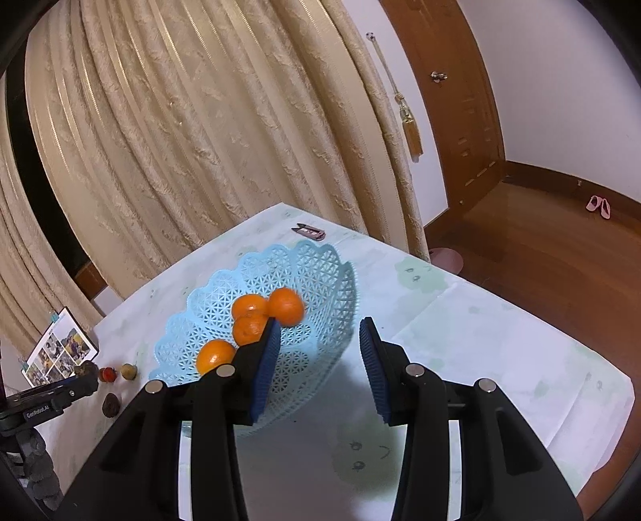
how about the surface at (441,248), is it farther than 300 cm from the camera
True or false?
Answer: false
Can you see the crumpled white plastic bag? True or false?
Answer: false
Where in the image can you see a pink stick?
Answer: pink stick not visible
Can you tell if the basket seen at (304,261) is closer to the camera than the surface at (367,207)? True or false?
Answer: true
